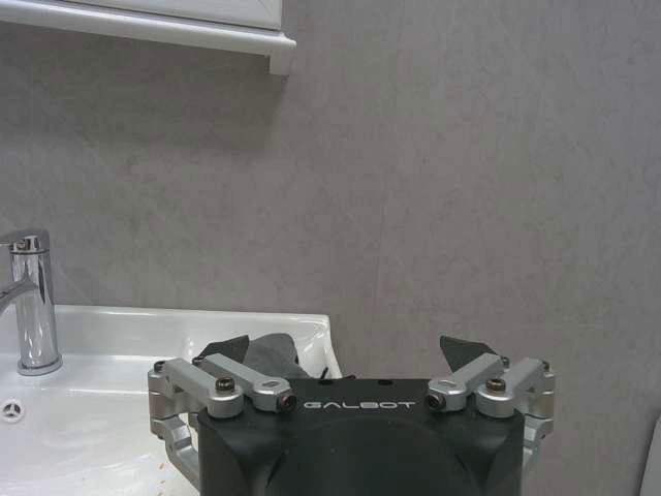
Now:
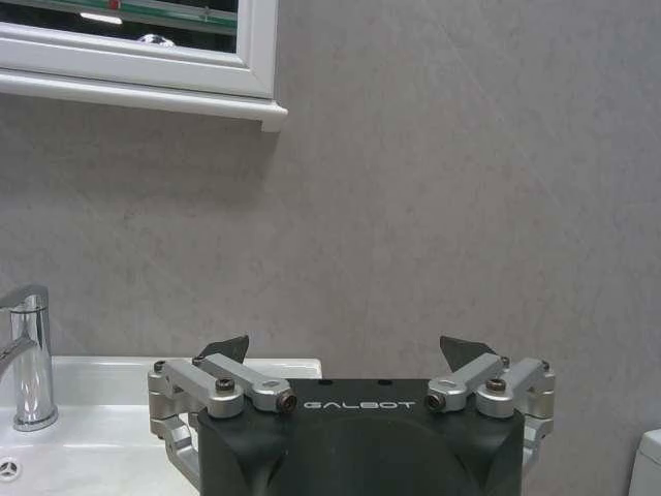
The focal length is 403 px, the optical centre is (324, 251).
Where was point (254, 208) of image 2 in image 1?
[262, 155]
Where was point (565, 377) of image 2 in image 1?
[583, 342]
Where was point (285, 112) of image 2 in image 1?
[293, 44]
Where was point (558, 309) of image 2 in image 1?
[579, 271]
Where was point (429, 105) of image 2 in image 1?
[448, 48]
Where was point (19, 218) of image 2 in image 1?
[19, 161]
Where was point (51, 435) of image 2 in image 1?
[55, 381]
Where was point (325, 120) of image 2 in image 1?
[338, 62]
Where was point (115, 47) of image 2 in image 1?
out of view
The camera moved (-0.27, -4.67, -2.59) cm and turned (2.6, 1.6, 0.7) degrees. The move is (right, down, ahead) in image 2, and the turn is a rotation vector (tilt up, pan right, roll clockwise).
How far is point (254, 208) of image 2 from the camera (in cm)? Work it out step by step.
Match in image 1: (262, 155)
Lens distortion: small
With the camera's turn undone = (262, 155) rotated by (-2.6, -1.6, -0.7) degrees = (250, 175)
Shift in y = 175 − 208 = -33 px
Pixels from centre = 175 − 251 = -76 px
Depth = (focal length × move down − pixels from centre × move ahead) / shift = (403 × (-4.67) − (-76) × (-2.59)) / (-33) = (-1882.01 − 196.84) / (-33) = -2078.85 / (-33) = 63.0 cm
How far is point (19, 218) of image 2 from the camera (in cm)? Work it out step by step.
Match in image 1: (19, 161)
Lens distortion: small
With the camera's turn undone = (19, 161) rotated by (-2.6, -1.6, -0.7) degrees = (3, 182)
Shift in y = 182 − 218 = -36 px
Pixels from centre = 182 − 251 = -69 px
Depth = (focal length × move down − pixels from centre × move ahead) / shift = (403 × (-4.67) − (-69) × (-2.59)) / (-36) = (-1882.01 − 178.71) / (-36) = -2060.72 / (-36) = 57.2 cm
